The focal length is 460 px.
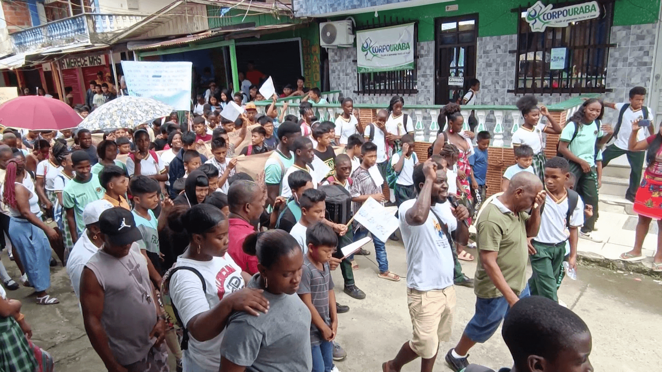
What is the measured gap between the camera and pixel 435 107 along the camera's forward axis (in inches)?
287

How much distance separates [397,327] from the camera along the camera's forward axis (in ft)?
13.6

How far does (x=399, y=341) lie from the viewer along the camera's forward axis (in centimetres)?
393

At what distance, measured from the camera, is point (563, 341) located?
1479 mm

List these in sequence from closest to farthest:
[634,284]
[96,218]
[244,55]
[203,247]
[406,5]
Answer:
[203,247], [96,218], [634,284], [406,5], [244,55]

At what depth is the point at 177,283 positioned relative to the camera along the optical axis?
2047mm

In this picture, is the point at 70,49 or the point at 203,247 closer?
the point at 203,247

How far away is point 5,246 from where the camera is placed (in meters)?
6.30

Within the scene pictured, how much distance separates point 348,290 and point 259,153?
2.23 m

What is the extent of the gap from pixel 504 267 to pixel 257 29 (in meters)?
9.47

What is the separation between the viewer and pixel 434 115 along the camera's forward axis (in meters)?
7.34

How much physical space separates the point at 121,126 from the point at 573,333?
557cm

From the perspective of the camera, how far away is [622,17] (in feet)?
24.6

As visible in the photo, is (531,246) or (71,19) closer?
(531,246)

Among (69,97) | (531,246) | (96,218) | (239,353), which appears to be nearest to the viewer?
(239,353)

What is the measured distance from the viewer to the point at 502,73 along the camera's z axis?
9.01m

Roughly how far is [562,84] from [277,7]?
691cm

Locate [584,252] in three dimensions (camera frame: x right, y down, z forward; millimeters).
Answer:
(2953, 782, 5320)

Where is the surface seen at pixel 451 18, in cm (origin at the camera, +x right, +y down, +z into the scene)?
(255, -355, 964)

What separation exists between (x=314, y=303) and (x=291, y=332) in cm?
109

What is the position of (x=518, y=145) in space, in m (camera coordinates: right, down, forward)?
(2.24, -0.48, 5.45)

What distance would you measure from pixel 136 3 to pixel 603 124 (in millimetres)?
18295

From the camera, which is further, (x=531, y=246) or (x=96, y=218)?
(x=531, y=246)
